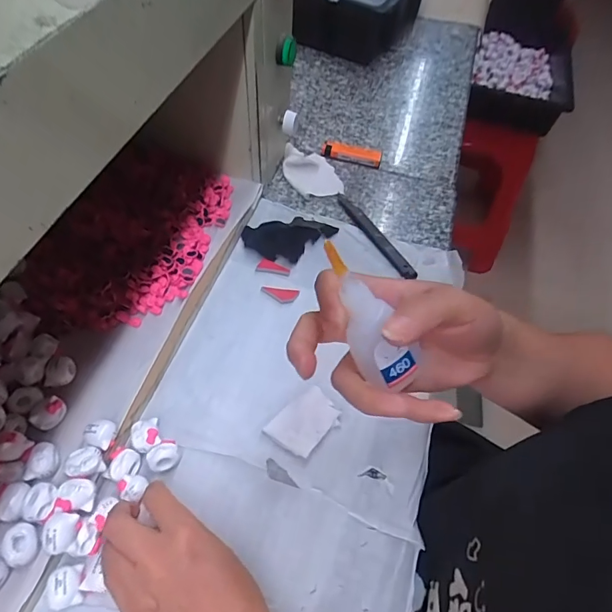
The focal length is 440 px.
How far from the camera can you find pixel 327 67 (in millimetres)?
742

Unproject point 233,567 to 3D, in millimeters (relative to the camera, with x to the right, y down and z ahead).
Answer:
(-45, 162, 274)

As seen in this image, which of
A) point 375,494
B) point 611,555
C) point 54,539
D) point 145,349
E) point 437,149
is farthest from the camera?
point 437,149

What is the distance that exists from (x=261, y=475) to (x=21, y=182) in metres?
0.391

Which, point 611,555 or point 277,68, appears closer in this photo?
point 611,555

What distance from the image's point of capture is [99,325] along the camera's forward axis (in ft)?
1.324

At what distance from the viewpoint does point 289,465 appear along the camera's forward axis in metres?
0.358

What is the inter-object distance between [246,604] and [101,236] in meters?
0.350

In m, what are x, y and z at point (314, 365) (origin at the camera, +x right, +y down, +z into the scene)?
(0.004, 0.029, 0.214)

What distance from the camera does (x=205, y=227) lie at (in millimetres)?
476

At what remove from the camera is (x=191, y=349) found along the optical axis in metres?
0.414

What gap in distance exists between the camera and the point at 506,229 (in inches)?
57.49

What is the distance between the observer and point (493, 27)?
1.267m

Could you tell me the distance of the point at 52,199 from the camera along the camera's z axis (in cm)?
48.0

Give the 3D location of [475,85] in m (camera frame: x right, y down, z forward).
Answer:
(0.436, -0.568, 1.137)

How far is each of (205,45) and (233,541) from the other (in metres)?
0.430

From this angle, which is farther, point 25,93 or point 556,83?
point 556,83

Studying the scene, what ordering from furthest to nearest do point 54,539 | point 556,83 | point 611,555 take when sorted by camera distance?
point 556,83, point 54,539, point 611,555

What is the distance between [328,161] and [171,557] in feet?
1.602

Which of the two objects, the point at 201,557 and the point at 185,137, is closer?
the point at 201,557

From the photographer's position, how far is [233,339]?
429 mm

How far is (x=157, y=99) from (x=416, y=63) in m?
0.506

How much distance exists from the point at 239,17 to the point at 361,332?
0.319m
